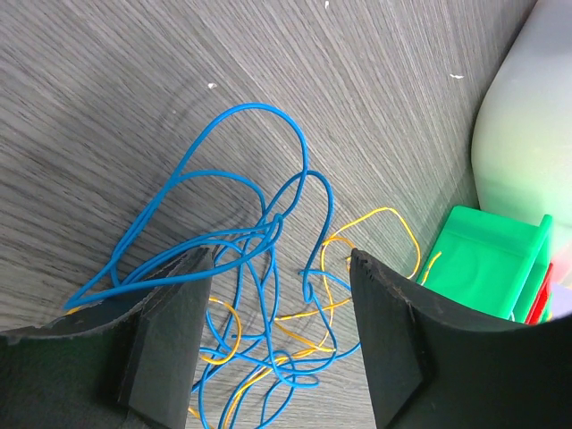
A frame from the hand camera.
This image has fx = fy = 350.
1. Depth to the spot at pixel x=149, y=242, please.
134 mm
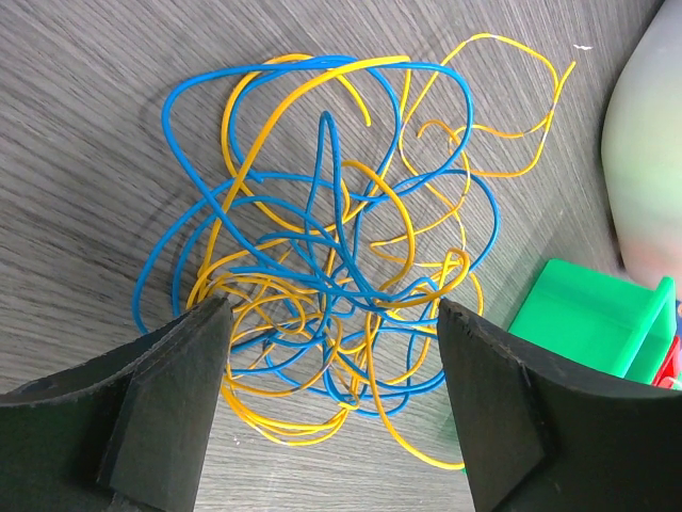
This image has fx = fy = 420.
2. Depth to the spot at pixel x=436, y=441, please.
303 mm
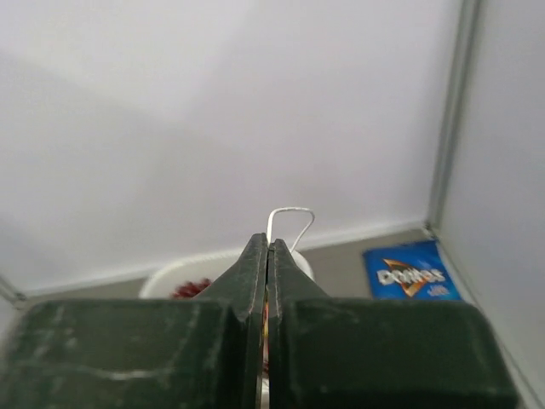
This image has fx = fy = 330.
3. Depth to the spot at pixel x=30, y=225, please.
799 mm
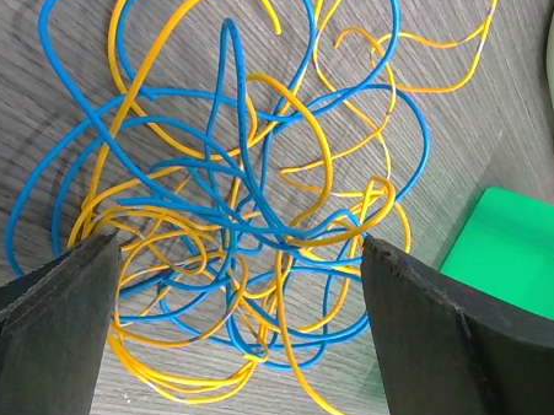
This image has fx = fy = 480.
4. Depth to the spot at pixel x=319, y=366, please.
268 mm
